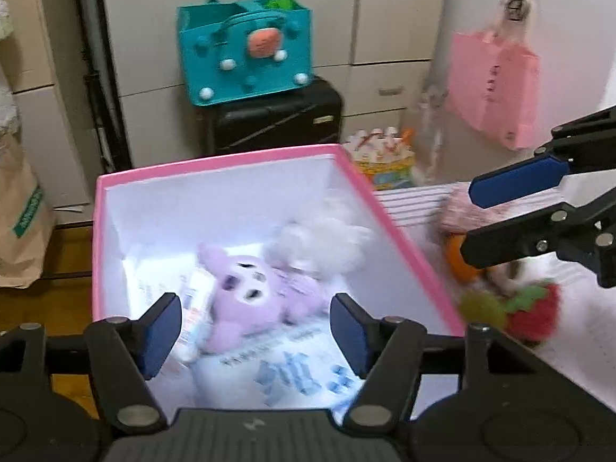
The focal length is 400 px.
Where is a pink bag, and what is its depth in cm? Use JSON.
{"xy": [492, 81], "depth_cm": 90.1}
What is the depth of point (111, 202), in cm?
31.4
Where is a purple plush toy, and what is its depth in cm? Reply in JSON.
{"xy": [254, 296], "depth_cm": 30.3}
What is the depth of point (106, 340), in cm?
9.3
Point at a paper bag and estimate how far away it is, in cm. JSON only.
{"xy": [1, 229], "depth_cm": 83.9}
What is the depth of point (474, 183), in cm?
19.3
